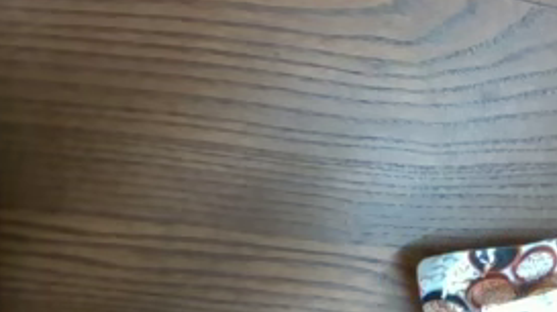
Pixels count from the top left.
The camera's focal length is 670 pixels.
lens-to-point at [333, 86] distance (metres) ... 0.315
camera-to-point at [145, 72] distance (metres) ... 0.315
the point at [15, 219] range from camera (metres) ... 0.316
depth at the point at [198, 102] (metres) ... 0.315
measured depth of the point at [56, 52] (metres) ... 0.315
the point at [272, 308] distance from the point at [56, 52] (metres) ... 0.157
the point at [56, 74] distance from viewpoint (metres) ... 0.315
